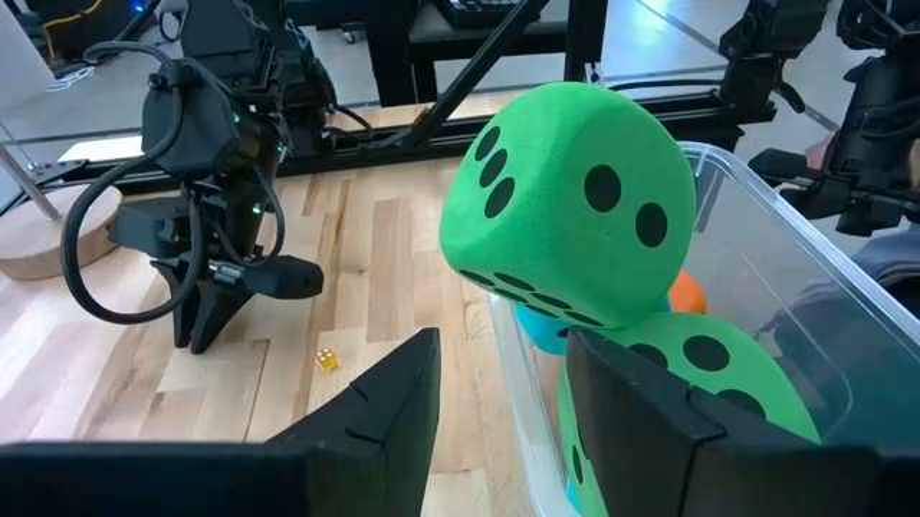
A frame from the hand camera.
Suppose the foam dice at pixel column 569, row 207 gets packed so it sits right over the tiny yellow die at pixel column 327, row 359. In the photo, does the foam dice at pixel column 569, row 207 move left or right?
left

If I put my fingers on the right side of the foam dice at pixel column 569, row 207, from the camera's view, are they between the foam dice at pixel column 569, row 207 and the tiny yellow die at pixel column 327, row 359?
no

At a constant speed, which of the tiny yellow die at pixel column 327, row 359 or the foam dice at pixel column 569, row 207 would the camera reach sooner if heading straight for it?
the foam dice

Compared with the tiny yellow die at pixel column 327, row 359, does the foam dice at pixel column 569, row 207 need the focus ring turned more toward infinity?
no

